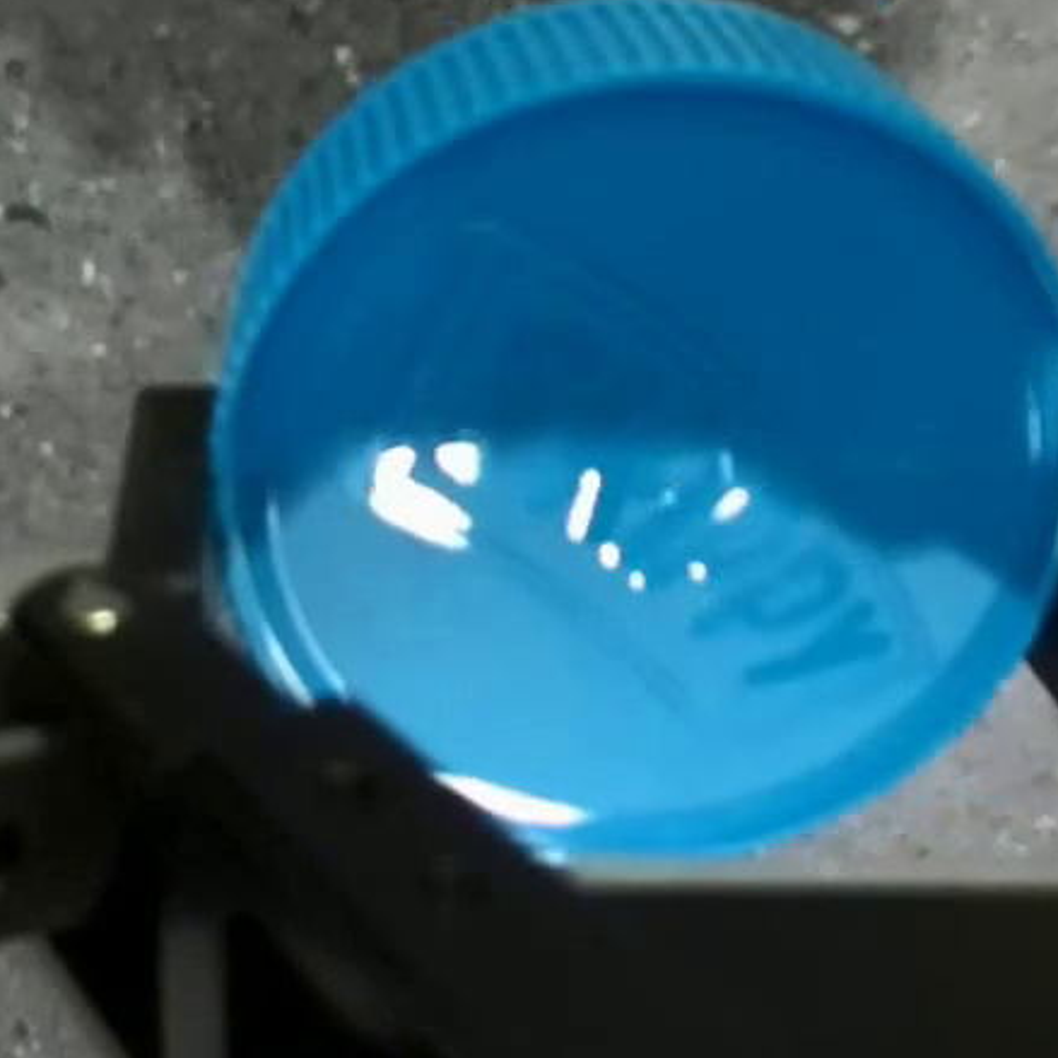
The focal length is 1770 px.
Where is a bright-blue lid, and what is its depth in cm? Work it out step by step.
Location: (661, 379)
Edges: (278, 193), (1024, 650)
Size in the image = √((1024 − 278)² + (650 − 193)²) = 875 px
Actual size ≈ 7.3 cm
Distance from the camera = focal length × actual size ÷ size in the image = 1770 × 7.3 ÷ 875 = 14.8 cm
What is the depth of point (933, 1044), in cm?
8.5
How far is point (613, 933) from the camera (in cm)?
8.2
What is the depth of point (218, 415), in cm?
14.6
